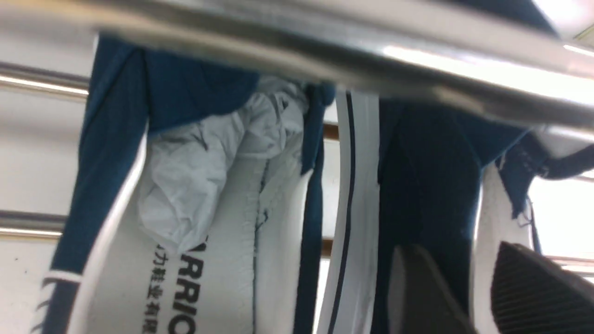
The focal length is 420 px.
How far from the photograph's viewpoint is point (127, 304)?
0.115 m

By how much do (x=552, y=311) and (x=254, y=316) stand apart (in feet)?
0.255

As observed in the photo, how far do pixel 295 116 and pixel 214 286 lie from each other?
0.057 m

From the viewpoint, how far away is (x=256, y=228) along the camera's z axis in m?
0.133

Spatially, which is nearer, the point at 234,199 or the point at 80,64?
the point at 234,199

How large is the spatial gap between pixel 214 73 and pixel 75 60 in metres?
0.174

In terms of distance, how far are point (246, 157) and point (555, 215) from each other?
0.279 m

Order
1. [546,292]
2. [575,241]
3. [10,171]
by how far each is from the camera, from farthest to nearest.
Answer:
[575,241] > [10,171] > [546,292]

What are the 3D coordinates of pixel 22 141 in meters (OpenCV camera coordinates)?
(-0.149, -0.017, 0.227)

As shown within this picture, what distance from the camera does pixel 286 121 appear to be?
129mm

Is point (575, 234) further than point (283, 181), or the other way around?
point (575, 234)

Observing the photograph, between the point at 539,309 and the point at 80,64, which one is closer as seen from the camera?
the point at 539,309

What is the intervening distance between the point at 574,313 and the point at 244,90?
0.312 feet

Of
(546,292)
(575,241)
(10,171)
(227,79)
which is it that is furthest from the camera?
(575,241)

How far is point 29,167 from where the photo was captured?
224 mm

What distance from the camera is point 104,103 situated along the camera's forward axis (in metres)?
0.117

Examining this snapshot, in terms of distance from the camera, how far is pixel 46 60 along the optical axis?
0.799 ft

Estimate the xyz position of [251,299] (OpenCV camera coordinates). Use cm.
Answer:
(-1.4, 3.9, 12.7)

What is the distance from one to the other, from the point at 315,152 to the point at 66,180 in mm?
170

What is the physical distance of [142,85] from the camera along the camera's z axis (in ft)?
0.384

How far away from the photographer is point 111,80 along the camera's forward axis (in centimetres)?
12.0

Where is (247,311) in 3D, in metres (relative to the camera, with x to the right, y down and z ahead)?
(-0.015, 0.042, 0.125)

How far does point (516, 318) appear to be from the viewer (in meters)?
0.105
